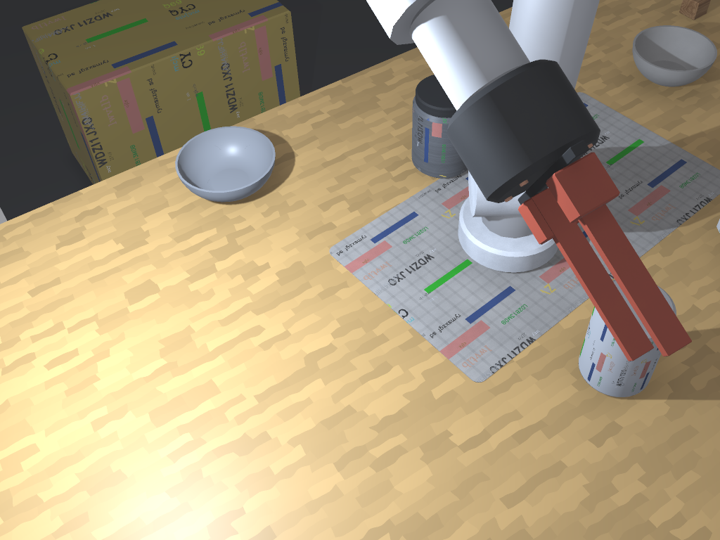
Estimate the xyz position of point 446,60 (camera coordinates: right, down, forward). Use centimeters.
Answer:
(4.8, -11.7, 44.6)

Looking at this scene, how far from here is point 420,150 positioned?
3.346ft

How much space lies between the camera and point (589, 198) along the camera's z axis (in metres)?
0.412

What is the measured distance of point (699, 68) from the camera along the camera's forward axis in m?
1.103

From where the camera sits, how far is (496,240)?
92.1 cm

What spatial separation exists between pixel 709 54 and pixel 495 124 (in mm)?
870

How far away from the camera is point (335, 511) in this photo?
0.751 meters

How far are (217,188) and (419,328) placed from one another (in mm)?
343

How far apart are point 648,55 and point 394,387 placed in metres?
0.685

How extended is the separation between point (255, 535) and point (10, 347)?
36.7cm

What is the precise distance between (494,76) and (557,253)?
1.800 ft

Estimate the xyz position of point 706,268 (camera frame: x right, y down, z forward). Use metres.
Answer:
(0.403, -0.001, 0.929)

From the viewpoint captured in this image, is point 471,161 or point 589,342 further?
point 589,342

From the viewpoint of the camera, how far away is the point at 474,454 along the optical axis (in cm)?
78.4

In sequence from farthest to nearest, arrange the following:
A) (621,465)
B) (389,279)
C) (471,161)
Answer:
1. (389,279)
2. (621,465)
3. (471,161)

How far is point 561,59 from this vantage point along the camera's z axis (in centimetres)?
69.5

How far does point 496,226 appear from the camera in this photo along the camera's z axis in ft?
3.018

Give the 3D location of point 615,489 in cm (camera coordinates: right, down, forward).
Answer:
(24.2, 20.7, 75.5)

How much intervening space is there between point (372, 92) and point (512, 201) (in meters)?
0.389

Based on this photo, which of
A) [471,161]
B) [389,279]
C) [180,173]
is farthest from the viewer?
[180,173]

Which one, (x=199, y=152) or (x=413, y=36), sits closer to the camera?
(x=413, y=36)

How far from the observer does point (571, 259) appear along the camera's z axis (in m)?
0.466

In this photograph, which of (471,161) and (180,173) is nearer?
(471,161)
